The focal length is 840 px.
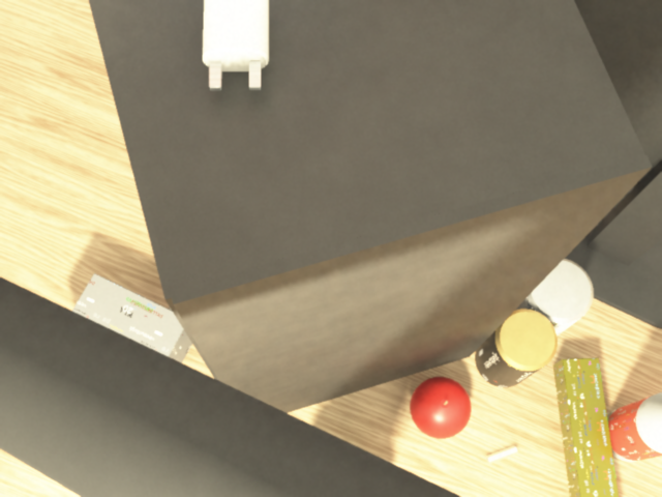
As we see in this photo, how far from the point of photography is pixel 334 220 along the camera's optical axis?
0.455 m

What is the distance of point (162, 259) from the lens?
0.446 m

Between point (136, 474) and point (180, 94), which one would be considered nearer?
point (136, 474)

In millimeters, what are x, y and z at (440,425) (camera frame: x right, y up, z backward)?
(119, -192, -914)

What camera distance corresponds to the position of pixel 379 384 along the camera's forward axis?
982 millimetres

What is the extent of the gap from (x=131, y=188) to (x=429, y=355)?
0.433m

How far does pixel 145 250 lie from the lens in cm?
102.7

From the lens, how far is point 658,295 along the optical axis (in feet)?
3.335

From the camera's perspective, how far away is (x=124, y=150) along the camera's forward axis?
1.068m

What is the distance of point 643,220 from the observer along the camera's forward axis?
2.991 ft

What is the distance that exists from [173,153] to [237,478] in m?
0.209

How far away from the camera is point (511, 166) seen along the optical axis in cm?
46.8

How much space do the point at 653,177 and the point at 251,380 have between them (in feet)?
1.474

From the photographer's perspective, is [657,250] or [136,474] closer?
[136,474]

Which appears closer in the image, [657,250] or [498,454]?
[498,454]

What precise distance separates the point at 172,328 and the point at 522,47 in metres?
0.553

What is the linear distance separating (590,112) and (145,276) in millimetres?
663

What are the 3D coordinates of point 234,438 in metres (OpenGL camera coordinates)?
(-0.038, -0.075, -0.330)

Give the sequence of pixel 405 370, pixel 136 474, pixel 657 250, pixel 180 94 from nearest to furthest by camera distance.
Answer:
pixel 136 474 → pixel 180 94 → pixel 405 370 → pixel 657 250

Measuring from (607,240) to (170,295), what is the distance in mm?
691

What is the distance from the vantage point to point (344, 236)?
1.485 feet

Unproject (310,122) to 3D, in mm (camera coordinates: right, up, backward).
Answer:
(-11, 71, -473)

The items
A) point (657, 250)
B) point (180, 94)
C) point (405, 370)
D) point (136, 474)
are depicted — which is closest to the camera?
point (136, 474)
